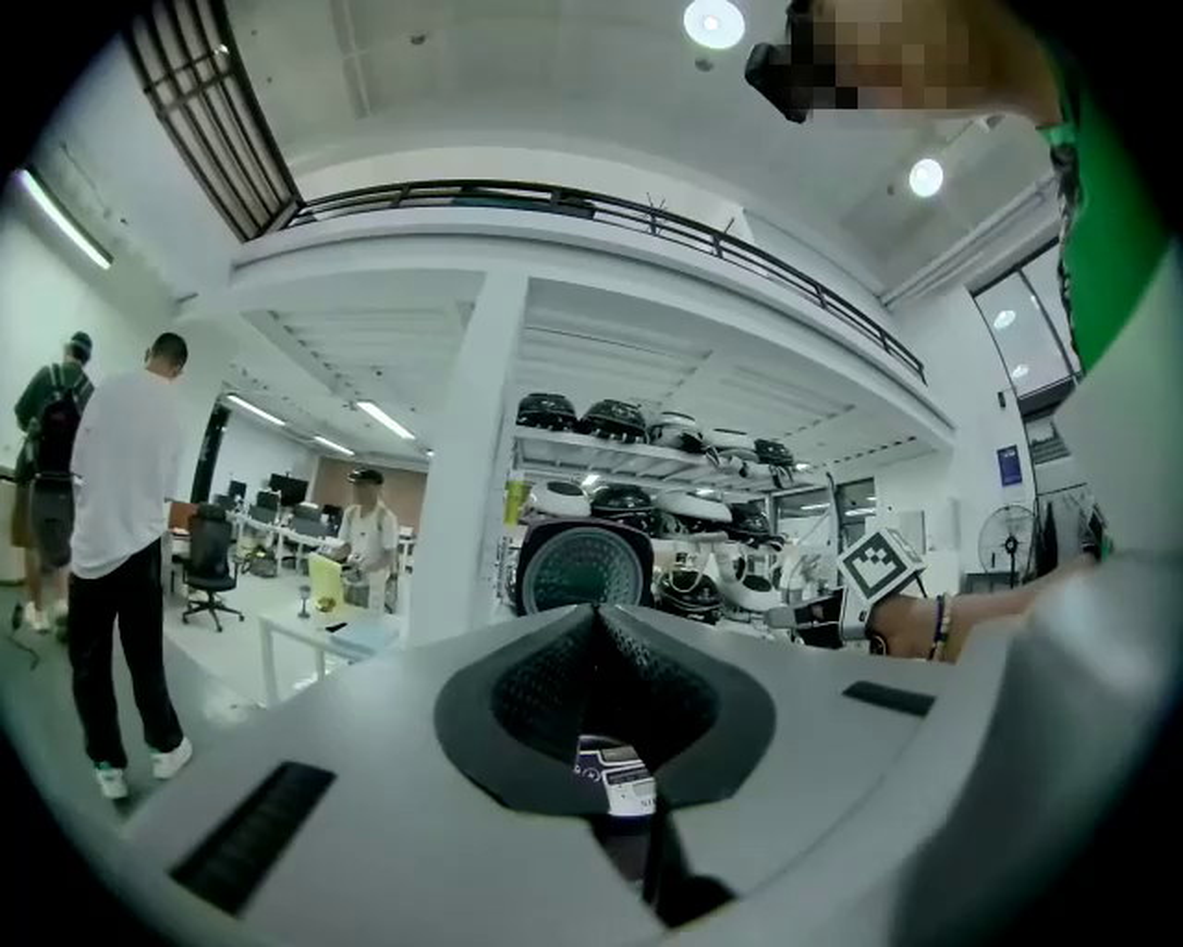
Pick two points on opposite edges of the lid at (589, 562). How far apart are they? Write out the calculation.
Physical size ~ 26.3 cm
Endpoints: (516, 569), (652, 557)
Size in the image = sqrt((652 - 516)**2 + (569 - 557)**2) = 137 px
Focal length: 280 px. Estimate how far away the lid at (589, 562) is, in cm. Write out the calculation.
Distance from the camera = focal length * physical size / size in the image = 280 * 26.3 / 137 = 53.8 cm
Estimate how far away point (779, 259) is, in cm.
202.6
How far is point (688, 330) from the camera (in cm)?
154.8
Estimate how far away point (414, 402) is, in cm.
333.8
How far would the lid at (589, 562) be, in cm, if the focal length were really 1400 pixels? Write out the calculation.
Distance from the camera = focal length * physical size / size in the image = 1400 * 26.3 / 137 = 268.8 cm
